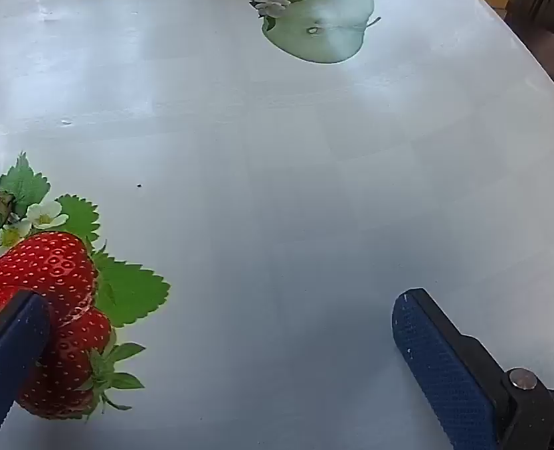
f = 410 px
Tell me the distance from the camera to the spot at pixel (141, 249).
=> Around 4.9 inches
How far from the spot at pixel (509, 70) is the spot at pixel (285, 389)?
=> Around 5.7 inches
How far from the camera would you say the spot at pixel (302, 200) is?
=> Around 5.5 inches
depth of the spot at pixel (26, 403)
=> Around 3.7 inches
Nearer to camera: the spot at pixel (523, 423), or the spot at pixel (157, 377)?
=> The spot at pixel (523, 423)
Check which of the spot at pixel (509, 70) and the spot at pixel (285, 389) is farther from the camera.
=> The spot at pixel (509, 70)
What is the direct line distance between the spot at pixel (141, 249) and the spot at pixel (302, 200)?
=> Around 2.2 inches
